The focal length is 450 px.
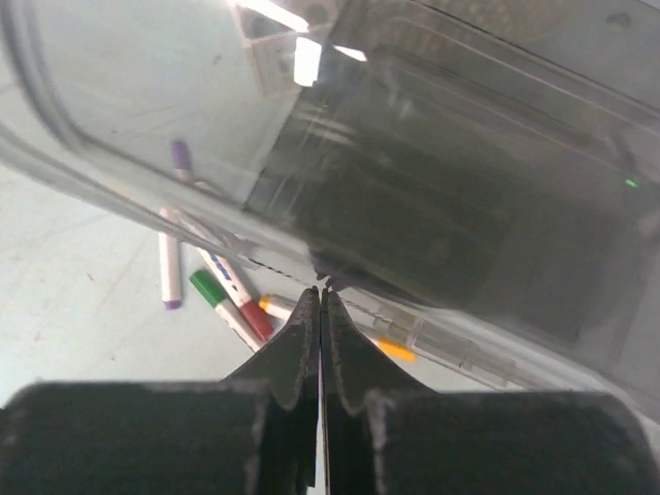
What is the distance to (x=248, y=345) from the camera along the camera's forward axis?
0.33 meters

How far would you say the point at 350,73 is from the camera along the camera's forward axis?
1.111 feet

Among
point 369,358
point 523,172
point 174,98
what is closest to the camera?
point 369,358

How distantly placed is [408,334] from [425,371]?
1.19 inches

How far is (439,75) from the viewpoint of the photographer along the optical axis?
0.34 m

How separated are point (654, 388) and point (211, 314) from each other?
342 mm

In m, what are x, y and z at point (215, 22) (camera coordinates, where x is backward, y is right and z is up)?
(-0.349, -0.091, 0.178)

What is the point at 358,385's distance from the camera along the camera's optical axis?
75 mm

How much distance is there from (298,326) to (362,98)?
0.27 metres

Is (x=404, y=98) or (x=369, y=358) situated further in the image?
(x=404, y=98)

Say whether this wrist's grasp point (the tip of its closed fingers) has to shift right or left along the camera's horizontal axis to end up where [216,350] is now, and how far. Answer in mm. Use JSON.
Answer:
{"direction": "left", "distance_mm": 83}

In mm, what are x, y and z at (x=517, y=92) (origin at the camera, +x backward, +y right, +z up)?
(-333, 140, 116)

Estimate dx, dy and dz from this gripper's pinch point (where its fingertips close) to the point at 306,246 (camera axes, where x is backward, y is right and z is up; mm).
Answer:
(-194, -15, 17)

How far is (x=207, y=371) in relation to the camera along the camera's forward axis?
1.090 feet

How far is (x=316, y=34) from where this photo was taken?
338 millimetres

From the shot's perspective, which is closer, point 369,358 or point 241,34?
point 369,358

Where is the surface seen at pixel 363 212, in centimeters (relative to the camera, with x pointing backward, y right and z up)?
(-34.0, 2.5, 2.6)

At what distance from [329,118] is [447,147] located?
3.61 inches

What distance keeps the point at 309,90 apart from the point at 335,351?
0.944ft

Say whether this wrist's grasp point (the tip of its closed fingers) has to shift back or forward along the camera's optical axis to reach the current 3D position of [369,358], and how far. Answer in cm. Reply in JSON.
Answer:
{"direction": "back", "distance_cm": 6.1}

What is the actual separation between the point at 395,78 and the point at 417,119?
0.116ft

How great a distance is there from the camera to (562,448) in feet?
0.10

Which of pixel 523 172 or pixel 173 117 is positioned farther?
pixel 173 117

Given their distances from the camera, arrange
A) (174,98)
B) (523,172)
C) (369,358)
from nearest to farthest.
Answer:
(369,358) → (523,172) → (174,98)

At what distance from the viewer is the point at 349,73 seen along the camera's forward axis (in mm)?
339

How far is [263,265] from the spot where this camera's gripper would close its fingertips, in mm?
199

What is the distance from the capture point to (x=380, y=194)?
33.9 centimetres
